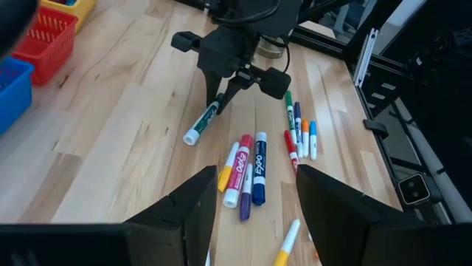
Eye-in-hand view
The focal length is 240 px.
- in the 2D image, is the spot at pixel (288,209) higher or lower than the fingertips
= lower
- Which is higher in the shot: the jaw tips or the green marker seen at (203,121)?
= the green marker seen at (203,121)
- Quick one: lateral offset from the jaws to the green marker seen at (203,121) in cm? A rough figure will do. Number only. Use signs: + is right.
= -6
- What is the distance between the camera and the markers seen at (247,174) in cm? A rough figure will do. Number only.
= 34
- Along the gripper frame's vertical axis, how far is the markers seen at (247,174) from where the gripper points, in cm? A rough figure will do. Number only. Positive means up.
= -11
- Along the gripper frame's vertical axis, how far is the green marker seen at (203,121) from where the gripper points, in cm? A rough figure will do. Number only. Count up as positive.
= -5
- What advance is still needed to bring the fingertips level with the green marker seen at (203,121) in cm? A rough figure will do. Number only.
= 24
